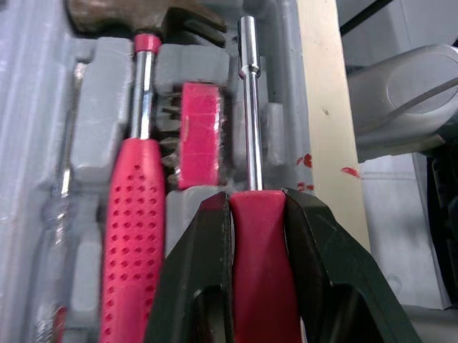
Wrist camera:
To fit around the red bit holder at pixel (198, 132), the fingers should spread 1.7 cm.
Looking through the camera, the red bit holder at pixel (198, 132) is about 11.8 cm away.
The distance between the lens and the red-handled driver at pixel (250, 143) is 10.8 cm.
